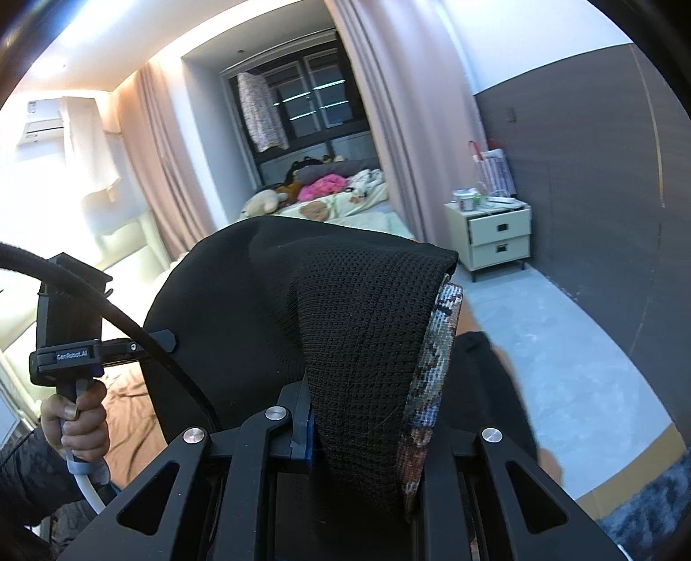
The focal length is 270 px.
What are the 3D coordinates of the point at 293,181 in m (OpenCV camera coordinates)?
(-0.410, -0.780, 2.055)

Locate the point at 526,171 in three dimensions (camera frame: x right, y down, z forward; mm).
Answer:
(1000, -612, 1202)

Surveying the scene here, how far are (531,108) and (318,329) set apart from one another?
1574 millimetres

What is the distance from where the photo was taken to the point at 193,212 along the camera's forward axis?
1.699 meters

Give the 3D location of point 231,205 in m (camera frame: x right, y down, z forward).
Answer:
(-0.885, -0.588, 1.966)

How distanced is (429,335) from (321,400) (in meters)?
0.037

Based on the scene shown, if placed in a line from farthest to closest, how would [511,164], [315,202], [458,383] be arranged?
[315,202], [511,164], [458,383]

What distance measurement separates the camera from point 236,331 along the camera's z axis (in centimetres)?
14.0

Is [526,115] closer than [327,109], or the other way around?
[526,115]

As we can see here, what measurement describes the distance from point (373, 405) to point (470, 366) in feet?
0.866

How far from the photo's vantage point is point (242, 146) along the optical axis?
234.8cm

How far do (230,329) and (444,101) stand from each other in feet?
6.263

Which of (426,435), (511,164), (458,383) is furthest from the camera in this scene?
(511,164)

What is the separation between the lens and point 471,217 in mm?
1393

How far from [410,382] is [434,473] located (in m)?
0.026

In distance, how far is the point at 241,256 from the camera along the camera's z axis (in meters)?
0.151

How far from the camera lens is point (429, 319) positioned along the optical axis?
0.227 ft

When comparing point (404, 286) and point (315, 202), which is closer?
point (404, 286)

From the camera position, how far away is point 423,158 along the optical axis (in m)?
1.569

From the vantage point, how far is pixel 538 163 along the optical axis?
107.7cm

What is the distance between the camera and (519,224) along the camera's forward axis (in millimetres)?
1360

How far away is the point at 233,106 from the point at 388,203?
75.39 inches

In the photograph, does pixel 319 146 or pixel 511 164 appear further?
pixel 319 146
